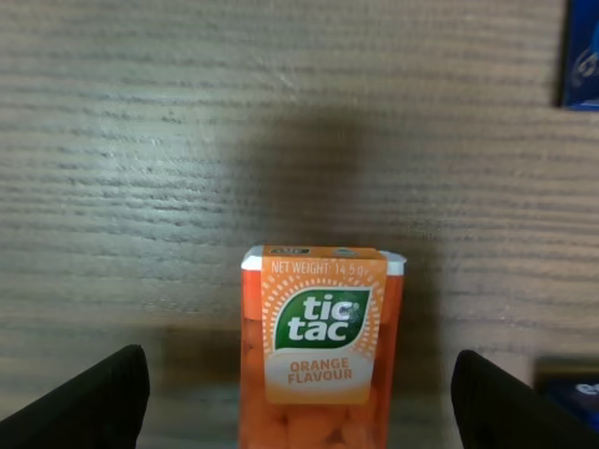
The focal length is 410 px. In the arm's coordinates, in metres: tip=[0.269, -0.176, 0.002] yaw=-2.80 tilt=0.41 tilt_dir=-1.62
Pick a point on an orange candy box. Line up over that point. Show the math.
Orange candy box: at (325, 363)
Going straight down, the gripper lands at: (292, 375)
Error right in the image ≈ 0.006 m
Error up in the image ≈ 0.007 m
Image right, in the arm's axes = (cos(yaw), sin(yaw)) = (cos(-2.80), sin(-2.80)) = (-0.942, -0.335)
Image up, in the arm's axes = (-sin(yaw), cos(yaw)) = (0.335, -0.942)
Move = error right × image right + error up × image up = 0.006 × (-0.942, -0.335) + 0.007 × (0.335, -0.942) = (-0.003, -0.009) m
Goal = tip + move = (0.269, -0.176) + (-0.003, -0.009) = (0.266, -0.185) m
Length of the move = √((-0.003)² + (-0.009)²) = 0.009 m
Lined up to begin with (within 0.02 m)? 0.009 < 0.02, so yes
